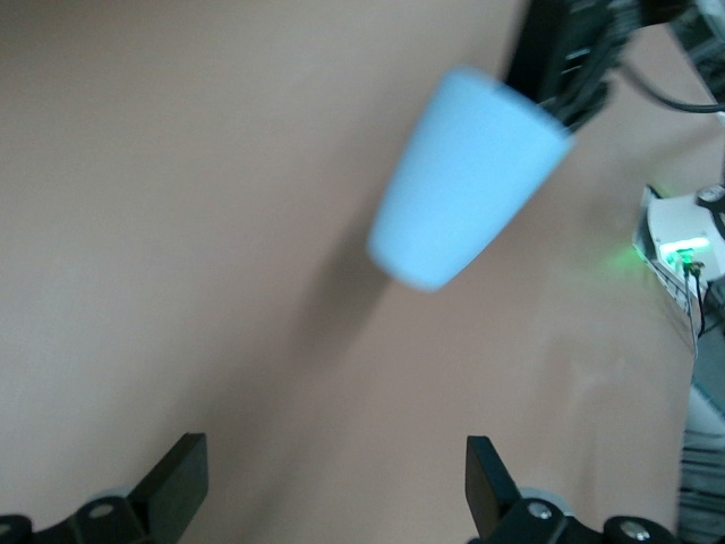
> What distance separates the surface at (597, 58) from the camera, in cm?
approx. 26.9 centimeters
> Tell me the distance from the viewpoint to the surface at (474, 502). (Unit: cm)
approx. 13.7 centimeters
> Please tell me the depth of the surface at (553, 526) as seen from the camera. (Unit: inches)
approx. 3.9 inches
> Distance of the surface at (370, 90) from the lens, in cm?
approx. 55.8 centimeters
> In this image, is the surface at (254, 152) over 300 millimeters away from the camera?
yes
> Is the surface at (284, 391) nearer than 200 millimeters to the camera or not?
no
